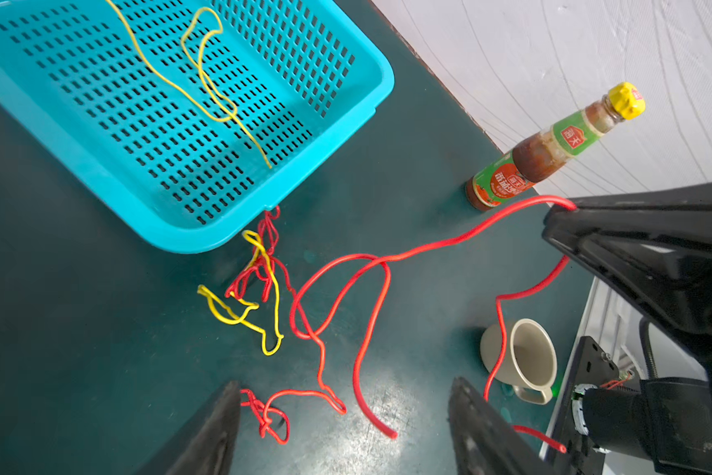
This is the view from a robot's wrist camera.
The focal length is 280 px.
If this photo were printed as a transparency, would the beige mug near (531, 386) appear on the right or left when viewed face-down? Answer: Left
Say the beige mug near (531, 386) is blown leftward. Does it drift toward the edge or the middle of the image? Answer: The middle
